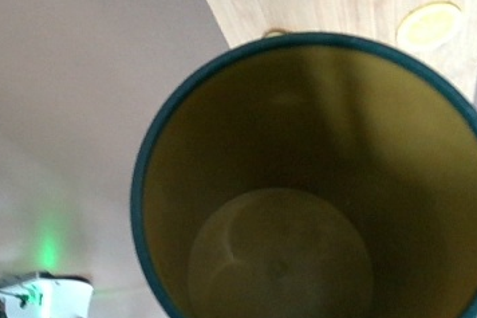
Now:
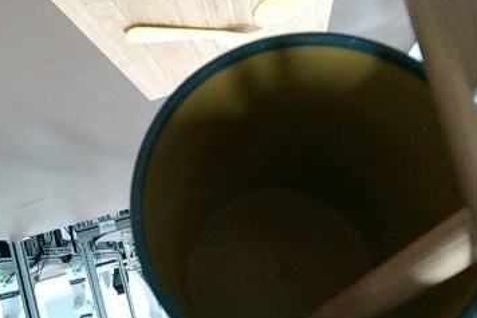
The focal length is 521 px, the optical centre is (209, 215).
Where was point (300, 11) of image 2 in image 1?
[449, 38]
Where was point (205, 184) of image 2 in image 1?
moved
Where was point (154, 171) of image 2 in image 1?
moved
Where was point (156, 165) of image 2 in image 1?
moved
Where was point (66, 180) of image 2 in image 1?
hidden
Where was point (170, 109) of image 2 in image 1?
moved
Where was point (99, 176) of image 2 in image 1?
hidden
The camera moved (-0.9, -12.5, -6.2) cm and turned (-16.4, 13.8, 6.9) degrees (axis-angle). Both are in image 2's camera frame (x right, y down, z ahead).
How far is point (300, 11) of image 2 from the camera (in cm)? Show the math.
In image 1: (449, 38)
Lens distortion: small
Without the rotation = (449, 38) rotated by (16.4, -13.8, -6.9) degrees = (301, -153)
Parallax in y = -153 - 11 = -164 px
Pixels from centre = -153 - 215 = -368 px
Depth = (focal length * move down - pixels from centre * move ahead) / parallax = (521 * (-12.5) - (-368) * (-6.2)) / (-164) = (-6512.5 - 2281.6) / (-164) = -8794.1 / (-164) = 53.6 cm
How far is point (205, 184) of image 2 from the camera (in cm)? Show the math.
In image 1: it moved, so can't triangulate
Depth ≈ 16.3 cm
